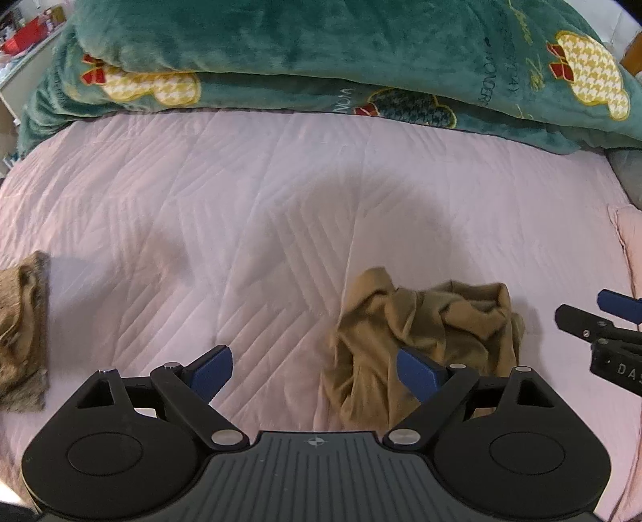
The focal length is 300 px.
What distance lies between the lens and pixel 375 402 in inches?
10.15

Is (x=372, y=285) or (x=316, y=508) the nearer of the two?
(x=316, y=508)

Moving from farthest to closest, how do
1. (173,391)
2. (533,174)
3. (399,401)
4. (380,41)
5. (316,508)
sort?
1. (533,174)
2. (380,41)
3. (399,401)
4. (173,391)
5. (316,508)

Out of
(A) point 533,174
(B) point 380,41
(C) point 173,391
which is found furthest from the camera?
(A) point 533,174

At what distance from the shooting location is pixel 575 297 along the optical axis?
0.35 meters

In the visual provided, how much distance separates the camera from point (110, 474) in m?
0.04

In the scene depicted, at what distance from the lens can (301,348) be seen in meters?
0.32

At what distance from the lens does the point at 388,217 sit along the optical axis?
1.255 ft

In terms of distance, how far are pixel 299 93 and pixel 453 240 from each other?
321 millimetres

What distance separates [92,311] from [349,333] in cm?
33.4

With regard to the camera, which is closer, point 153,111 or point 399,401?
point 399,401

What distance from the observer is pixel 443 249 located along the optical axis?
370 millimetres

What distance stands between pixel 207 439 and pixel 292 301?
0.28m

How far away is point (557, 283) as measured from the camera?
0.36 m

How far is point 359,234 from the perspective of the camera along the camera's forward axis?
1.219ft

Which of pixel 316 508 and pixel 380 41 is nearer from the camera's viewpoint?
pixel 316 508

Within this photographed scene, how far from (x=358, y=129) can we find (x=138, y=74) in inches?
15.52

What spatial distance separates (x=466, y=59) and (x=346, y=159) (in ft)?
0.84

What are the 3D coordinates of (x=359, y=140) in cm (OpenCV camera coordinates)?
(6.5, -21.6, 43.2)

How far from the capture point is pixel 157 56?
0.30m

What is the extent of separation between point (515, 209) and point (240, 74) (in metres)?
0.48

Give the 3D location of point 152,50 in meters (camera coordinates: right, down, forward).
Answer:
(-0.240, -0.332, 0.291)

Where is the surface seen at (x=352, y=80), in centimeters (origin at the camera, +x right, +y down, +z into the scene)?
(5.0, -29.0, 36.8)
